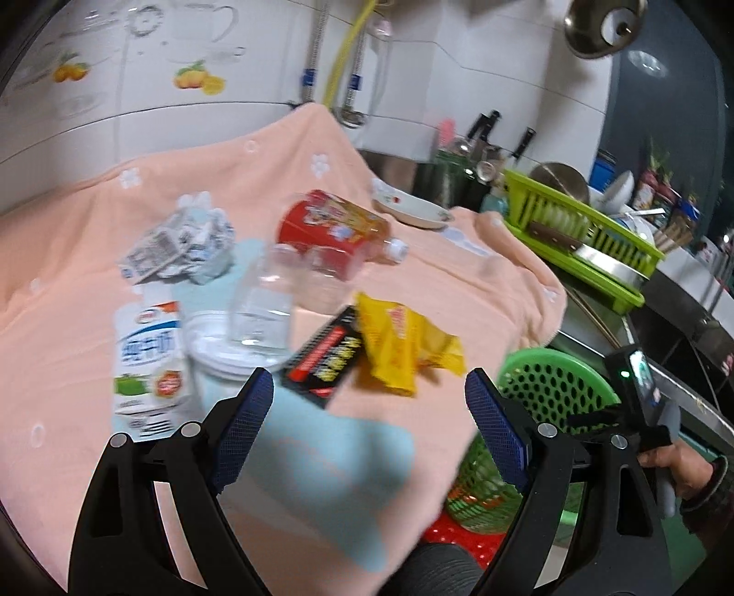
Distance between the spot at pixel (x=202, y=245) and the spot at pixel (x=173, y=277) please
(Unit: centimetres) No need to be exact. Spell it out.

Six centimetres

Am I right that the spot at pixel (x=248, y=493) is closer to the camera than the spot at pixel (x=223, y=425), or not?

No

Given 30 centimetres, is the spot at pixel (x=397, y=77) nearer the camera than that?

No

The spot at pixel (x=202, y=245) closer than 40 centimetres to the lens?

Yes

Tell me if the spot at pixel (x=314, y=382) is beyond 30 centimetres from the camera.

No

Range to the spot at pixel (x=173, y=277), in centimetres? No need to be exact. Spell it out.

Thirty centimetres

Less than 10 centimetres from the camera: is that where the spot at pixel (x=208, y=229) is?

No

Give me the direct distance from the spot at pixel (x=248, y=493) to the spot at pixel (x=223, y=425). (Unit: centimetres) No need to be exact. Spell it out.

Eleven centimetres

